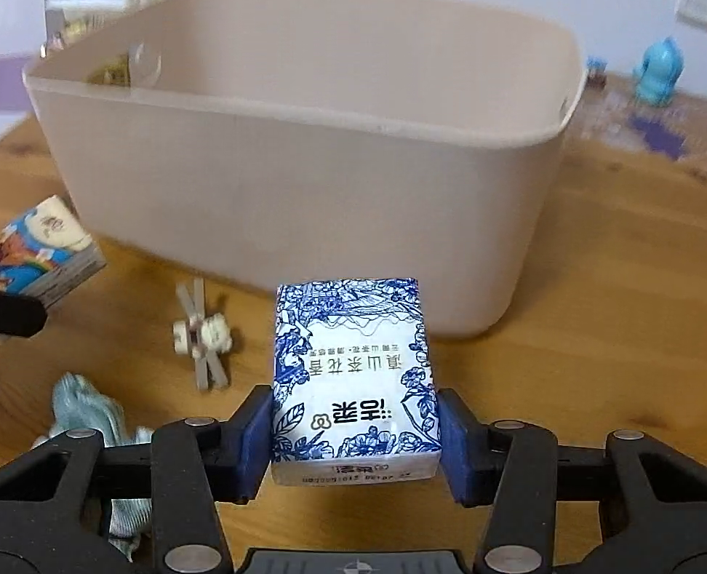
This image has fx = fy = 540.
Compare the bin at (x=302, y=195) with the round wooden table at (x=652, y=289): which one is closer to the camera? The bin
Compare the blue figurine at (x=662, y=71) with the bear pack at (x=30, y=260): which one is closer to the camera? The bear pack
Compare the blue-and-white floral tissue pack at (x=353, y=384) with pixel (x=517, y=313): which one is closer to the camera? The blue-and-white floral tissue pack at (x=353, y=384)
